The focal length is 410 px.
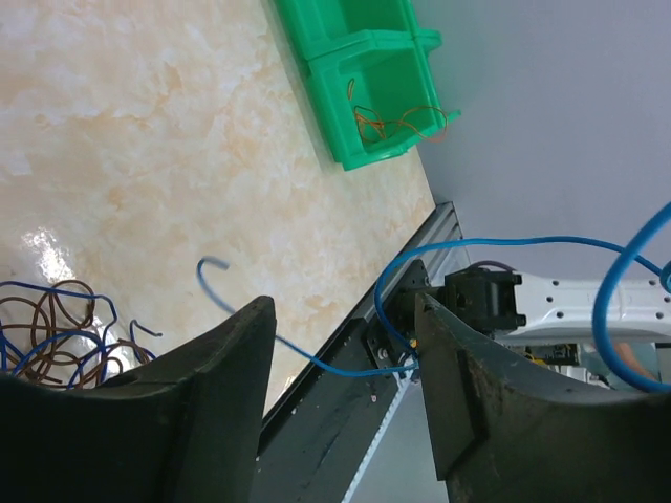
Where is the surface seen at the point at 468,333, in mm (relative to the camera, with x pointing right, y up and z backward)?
(32, -21, -104)

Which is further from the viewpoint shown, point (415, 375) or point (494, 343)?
point (415, 375)

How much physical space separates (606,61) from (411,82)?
30.0cm

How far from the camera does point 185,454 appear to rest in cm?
6.8

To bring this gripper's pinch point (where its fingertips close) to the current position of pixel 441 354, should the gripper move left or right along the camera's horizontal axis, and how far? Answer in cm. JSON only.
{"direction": "right", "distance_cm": 2.5}

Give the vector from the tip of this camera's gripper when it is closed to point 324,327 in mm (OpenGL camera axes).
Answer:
(-18, -59, -278)

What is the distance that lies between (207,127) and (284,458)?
0.289 metres

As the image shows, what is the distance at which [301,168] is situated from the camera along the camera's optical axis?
1.412ft

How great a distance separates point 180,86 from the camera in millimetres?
320

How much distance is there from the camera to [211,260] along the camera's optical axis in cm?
32.3

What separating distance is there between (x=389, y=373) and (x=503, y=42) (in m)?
0.531

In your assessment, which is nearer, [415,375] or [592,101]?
[415,375]

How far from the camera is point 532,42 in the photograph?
0.617 metres

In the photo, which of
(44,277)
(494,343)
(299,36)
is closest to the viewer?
(494,343)

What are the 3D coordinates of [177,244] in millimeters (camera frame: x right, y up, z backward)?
(-120, 6, -301)

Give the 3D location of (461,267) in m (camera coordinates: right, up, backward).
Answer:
(0.233, -0.030, -0.790)

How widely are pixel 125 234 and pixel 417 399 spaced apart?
1.439 feet

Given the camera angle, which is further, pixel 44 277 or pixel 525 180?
pixel 525 180

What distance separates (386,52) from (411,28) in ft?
0.225

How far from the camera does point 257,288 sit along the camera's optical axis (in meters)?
0.359

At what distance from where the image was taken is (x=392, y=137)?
1.713 feet

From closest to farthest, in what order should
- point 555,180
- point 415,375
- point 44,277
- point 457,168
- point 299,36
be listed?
point 44,277, point 299,36, point 415,375, point 555,180, point 457,168

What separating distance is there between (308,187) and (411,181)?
0.881ft

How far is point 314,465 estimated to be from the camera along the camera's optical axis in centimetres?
38.0

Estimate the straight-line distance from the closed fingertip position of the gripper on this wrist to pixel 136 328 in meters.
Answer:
0.183

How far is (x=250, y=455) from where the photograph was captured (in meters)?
0.111

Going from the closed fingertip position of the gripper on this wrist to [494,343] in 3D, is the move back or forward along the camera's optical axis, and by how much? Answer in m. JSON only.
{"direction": "back", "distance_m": 0.051}
